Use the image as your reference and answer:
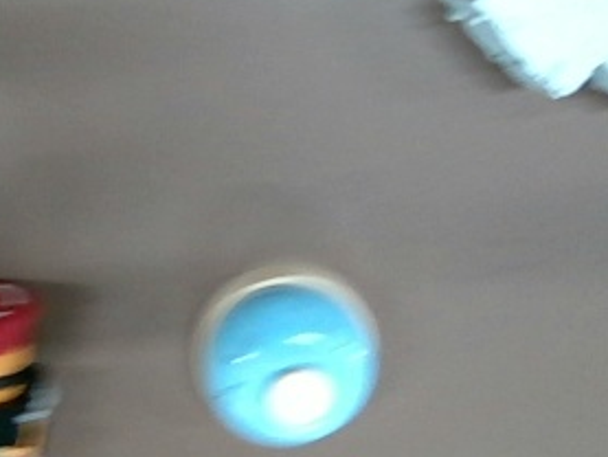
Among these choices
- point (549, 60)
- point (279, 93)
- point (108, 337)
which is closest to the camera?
point (549, 60)

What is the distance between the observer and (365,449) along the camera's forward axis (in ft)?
1.14

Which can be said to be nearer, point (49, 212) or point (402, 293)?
point (49, 212)

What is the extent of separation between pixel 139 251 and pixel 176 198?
0.080 feet

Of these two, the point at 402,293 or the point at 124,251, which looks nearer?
the point at 124,251

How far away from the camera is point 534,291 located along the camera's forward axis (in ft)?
1.10

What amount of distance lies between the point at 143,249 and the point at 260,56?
81mm

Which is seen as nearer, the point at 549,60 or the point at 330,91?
the point at 549,60

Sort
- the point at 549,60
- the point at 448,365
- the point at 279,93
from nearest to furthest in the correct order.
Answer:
the point at 549,60
the point at 279,93
the point at 448,365

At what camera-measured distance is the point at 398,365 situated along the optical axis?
1.105ft

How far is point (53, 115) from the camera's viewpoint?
0.941 ft

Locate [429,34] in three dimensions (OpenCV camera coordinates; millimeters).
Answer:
(41, -66, 298)

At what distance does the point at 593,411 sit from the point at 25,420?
0.22 m

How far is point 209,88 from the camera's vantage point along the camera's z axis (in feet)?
0.96

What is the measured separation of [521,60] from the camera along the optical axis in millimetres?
271

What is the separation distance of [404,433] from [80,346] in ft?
0.43

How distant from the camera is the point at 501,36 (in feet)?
0.88

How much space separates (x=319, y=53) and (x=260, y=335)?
98 mm

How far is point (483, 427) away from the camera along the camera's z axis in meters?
0.35

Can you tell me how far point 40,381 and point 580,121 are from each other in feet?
0.71

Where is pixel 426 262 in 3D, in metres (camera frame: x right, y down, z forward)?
(0.044, 0.012, 0.325)

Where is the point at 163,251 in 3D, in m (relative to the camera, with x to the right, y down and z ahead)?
(-0.052, 0.008, 0.308)

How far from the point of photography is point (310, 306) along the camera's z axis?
11.74 inches
